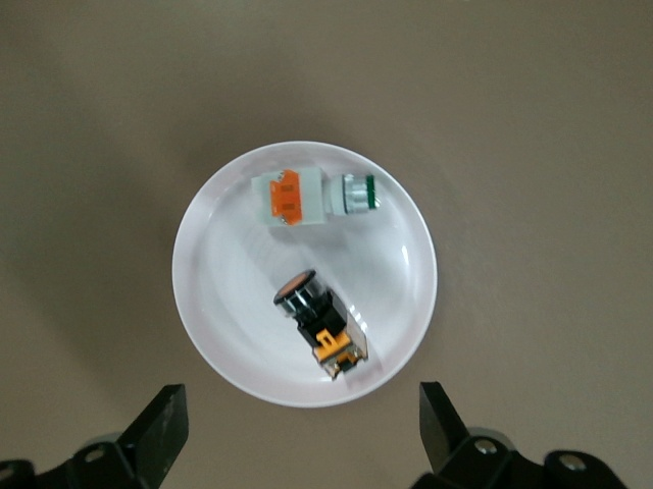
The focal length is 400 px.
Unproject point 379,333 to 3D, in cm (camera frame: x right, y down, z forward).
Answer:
(3.6, 6.2, 28.0)

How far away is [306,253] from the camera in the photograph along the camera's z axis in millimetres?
287

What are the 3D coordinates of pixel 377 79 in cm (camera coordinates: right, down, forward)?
(3.3, -11.5, 27.1)

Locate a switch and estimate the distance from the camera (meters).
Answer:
(306,199), 0.254 meters

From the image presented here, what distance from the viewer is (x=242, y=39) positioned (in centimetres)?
28.0

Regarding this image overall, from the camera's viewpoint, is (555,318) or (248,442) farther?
(248,442)

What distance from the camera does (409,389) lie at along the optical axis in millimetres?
286

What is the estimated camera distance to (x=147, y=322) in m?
0.31

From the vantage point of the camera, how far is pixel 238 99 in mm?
284

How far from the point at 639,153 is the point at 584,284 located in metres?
0.09

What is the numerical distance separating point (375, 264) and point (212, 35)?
0.20 meters

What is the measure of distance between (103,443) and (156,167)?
229 millimetres

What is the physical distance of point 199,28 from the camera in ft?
0.93

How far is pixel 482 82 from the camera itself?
0.864ft

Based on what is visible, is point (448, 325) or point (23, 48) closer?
point (448, 325)

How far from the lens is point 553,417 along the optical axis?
275 mm

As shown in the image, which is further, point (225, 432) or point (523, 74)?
point (225, 432)

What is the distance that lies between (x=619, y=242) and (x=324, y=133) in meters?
0.21
